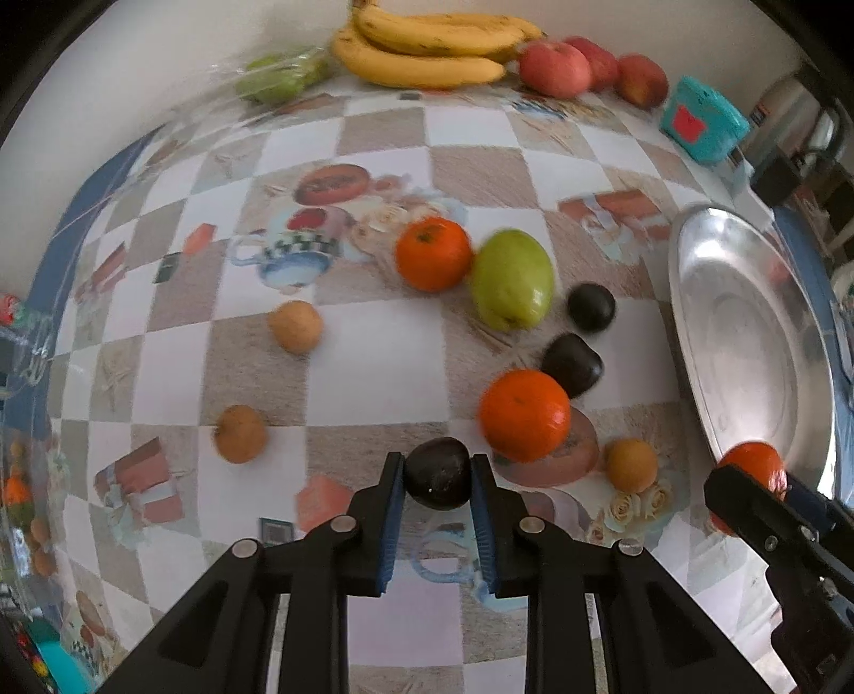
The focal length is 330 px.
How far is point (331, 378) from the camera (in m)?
0.15
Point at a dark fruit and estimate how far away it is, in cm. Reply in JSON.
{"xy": [438, 473], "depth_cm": 11.2}
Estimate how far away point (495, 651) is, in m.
0.11
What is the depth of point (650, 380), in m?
0.15
